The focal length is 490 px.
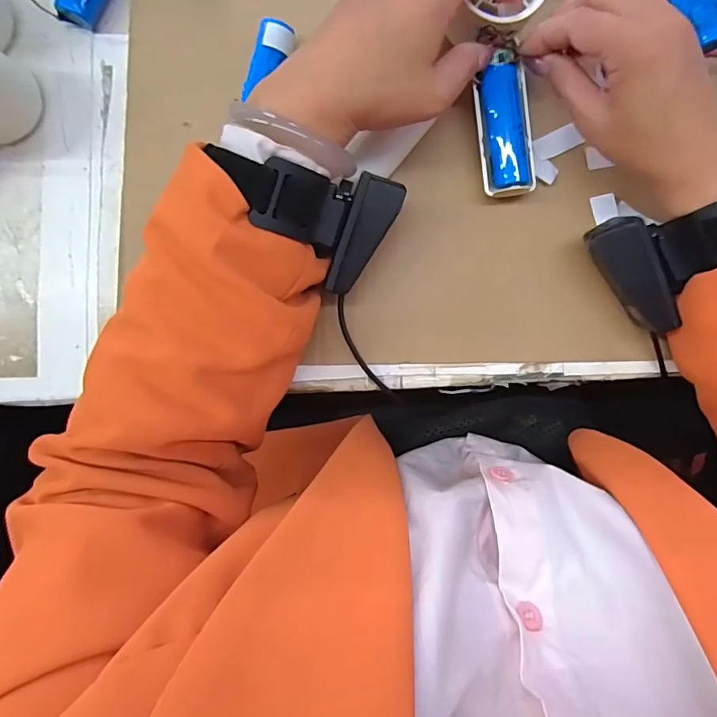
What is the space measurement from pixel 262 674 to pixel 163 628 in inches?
1.67

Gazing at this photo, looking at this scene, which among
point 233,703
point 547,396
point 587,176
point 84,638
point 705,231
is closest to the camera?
point 233,703

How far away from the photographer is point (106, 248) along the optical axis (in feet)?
1.07

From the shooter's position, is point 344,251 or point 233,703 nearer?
point 233,703

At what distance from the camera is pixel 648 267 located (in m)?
0.26

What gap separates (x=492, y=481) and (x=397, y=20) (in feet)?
0.77

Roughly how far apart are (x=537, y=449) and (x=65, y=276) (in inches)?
13.34

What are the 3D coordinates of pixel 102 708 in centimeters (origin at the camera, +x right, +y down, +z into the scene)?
(-7.5, 10.3, 17.6)

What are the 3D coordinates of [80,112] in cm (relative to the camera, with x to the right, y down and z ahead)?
(-17.9, -16.4, 32.0)

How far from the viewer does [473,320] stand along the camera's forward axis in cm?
30.8

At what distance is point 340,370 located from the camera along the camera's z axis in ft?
1.04

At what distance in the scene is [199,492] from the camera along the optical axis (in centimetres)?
26.2

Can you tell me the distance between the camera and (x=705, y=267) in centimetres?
24.1

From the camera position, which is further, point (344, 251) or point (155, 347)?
point (344, 251)

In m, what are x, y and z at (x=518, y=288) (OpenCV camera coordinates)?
(0.105, -0.047, 0.302)

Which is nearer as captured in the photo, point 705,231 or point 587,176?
point 705,231

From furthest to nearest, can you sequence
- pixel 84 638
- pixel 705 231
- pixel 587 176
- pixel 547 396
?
pixel 547 396, pixel 587 176, pixel 705 231, pixel 84 638

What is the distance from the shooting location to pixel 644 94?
0.22 metres

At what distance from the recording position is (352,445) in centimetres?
30.6

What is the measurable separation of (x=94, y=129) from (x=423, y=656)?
348 millimetres

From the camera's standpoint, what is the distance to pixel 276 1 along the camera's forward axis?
302 mm

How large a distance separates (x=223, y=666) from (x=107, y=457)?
11.2 centimetres

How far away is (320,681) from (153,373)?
0.14m
